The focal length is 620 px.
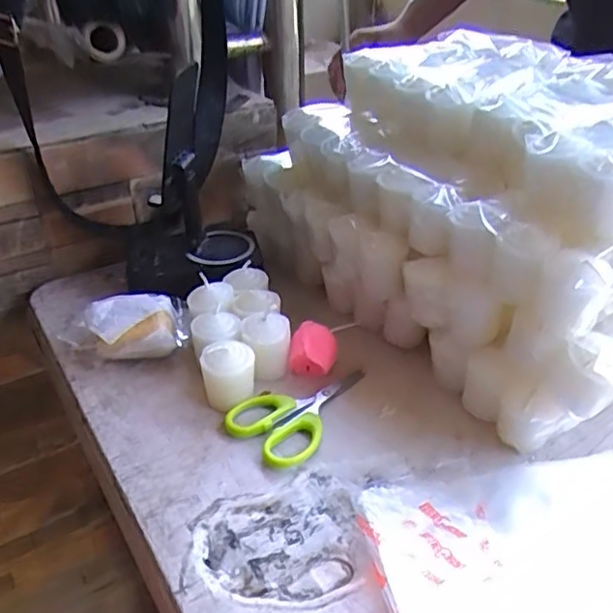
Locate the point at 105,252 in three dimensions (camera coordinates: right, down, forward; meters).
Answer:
(-0.204, -0.055, 0.635)

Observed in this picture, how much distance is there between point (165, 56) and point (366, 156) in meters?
0.304

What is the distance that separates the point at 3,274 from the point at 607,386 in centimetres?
53.8

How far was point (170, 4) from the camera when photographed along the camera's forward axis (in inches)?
24.08

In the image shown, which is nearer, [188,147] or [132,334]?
[132,334]

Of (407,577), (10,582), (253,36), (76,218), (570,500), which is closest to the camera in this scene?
(407,577)

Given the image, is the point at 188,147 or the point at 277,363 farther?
the point at 188,147

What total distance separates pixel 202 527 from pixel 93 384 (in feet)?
0.555

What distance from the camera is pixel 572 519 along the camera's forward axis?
368 millimetres

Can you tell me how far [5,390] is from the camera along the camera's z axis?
26.31 inches

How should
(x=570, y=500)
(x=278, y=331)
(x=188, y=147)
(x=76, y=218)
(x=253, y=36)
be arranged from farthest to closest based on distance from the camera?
(x=253, y=36) > (x=76, y=218) > (x=188, y=147) > (x=278, y=331) > (x=570, y=500)

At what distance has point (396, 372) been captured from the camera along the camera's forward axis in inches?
19.31

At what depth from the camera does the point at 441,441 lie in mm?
432

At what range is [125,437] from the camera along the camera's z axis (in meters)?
0.437

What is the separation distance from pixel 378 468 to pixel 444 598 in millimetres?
110

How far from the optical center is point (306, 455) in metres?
0.412

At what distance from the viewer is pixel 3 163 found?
567 mm

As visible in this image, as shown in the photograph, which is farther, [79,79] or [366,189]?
[79,79]

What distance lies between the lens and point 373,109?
0.551 metres

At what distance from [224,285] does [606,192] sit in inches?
11.68

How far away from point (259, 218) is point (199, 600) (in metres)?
0.380

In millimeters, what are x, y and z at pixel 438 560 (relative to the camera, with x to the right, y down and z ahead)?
(70, 135, 332)

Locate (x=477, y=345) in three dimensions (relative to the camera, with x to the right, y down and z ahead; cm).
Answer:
(11.9, 2.7, 43.6)
